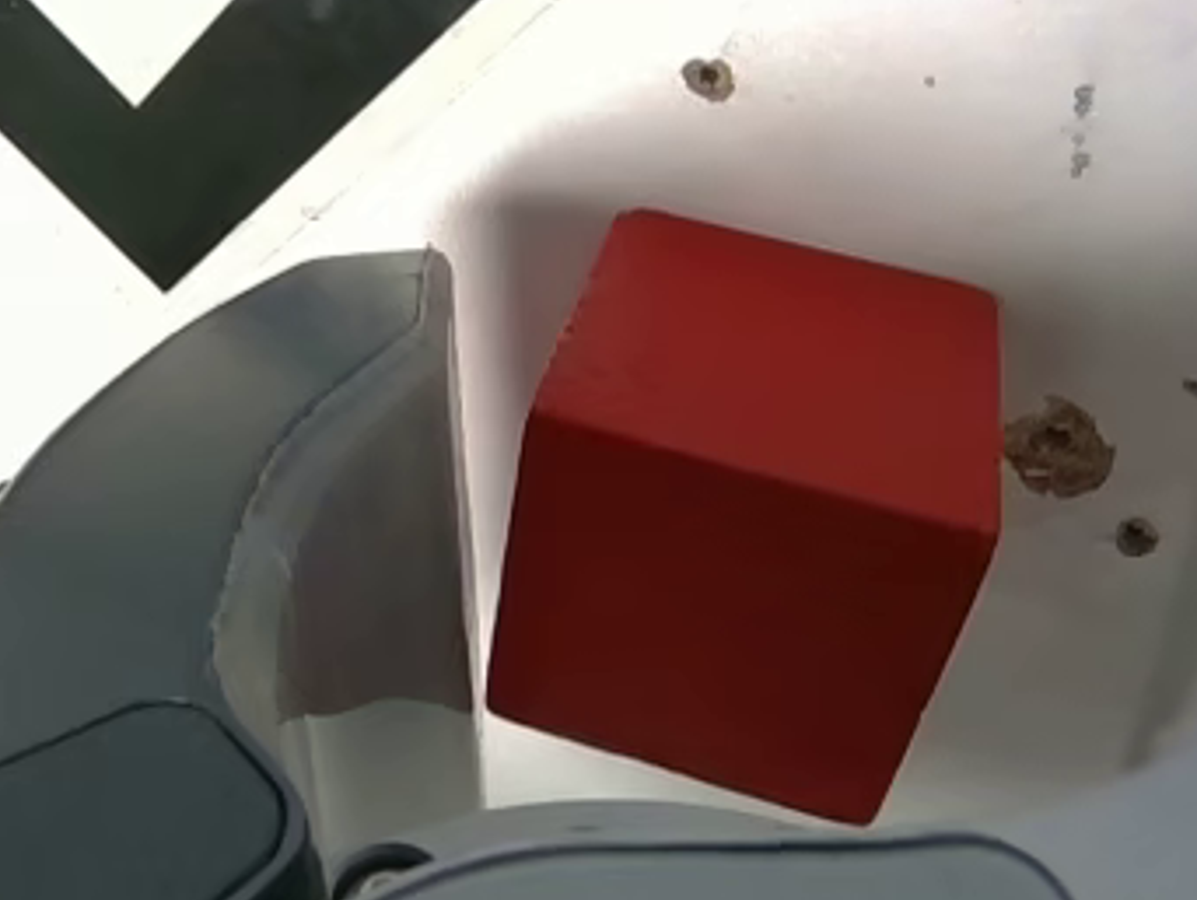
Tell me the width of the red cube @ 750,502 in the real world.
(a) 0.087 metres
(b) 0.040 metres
b
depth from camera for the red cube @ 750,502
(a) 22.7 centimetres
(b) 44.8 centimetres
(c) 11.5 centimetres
c
